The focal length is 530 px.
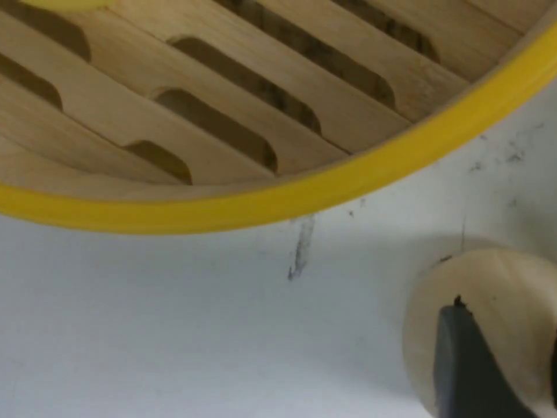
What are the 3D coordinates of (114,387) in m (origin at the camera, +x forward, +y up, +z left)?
(0.179, -0.060, 0.055)

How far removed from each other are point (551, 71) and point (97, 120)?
10.5cm

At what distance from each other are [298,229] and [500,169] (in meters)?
0.060

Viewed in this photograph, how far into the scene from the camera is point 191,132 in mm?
135

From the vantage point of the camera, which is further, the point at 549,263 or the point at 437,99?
the point at 549,263

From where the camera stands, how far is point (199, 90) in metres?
0.132

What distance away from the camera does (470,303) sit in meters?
0.133

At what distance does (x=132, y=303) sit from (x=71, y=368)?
0.107ft

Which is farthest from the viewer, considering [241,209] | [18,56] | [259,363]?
[259,363]

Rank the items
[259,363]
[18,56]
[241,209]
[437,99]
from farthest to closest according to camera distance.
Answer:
[259,363] → [18,56] → [437,99] → [241,209]

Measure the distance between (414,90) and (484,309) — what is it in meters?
0.057

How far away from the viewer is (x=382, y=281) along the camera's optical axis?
0.511 feet

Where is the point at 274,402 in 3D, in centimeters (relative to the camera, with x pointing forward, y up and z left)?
(16.8, -6.2, 0.1)

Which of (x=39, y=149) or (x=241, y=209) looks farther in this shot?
(x=39, y=149)

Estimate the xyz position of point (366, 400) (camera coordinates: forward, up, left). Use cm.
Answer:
(16.2, -6.0, -2.7)

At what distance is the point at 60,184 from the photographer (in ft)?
0.384

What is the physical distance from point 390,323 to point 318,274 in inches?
1.03

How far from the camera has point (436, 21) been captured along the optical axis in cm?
11.5

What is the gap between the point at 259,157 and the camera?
134mm

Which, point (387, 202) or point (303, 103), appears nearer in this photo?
point (303, 103)

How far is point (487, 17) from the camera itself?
0.111m

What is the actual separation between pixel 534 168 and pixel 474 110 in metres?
0.070

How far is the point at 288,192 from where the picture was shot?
9.3 cm
